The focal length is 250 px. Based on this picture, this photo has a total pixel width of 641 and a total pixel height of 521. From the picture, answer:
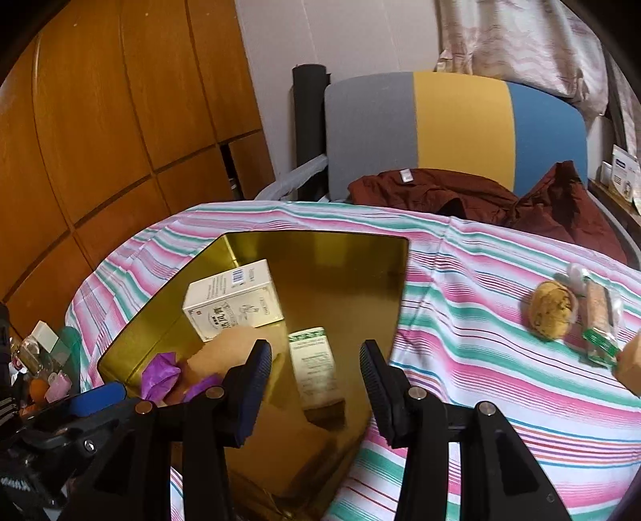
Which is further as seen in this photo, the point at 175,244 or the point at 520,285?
the point at 175,244

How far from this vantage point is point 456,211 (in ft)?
2.037

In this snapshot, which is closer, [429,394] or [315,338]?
[429,394]

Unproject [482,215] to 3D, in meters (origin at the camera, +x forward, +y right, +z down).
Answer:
(0.640, 0.544, -0.211)

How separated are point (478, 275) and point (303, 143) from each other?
1.032m

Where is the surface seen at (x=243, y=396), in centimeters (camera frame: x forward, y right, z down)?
(7.5, -2.4, 4.0)

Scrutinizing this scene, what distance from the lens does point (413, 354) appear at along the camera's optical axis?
0.633 ft

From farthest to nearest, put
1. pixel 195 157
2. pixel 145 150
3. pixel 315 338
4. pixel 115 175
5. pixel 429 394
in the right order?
1. pixel 195 157
2. pixel 145 150
3. pixel 115 175
4. pixel 315 338
5. pixel 429 394

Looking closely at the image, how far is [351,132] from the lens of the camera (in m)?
0.842

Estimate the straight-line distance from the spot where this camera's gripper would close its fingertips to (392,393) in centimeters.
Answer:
5.9

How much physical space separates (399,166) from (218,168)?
82.1 centimetres

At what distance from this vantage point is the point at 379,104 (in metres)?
0.738

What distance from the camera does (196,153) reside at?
89.6cm

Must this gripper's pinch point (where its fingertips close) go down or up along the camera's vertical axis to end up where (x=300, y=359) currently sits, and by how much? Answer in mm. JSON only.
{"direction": "down", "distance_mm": 25}

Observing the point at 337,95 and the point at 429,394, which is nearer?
the point at 429,394

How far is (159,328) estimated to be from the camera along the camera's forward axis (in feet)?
0.891

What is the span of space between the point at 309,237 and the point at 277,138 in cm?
125.9

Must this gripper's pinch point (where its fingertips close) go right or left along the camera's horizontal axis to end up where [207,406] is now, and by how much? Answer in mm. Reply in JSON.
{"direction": "left", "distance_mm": 36}

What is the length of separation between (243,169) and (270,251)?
103.0cm

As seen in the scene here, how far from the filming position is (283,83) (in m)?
1.016

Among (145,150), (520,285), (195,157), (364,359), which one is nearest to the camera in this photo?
(364,359)

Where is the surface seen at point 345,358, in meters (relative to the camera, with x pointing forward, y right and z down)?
(0.215, 0.028, 0.071)

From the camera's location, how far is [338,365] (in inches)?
8.28

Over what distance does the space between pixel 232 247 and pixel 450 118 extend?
0.841m

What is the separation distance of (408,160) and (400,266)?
0.716 m

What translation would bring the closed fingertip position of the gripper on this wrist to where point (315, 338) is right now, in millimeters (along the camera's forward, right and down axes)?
(69, -1, 11)

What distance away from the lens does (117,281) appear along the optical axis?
44.0cm
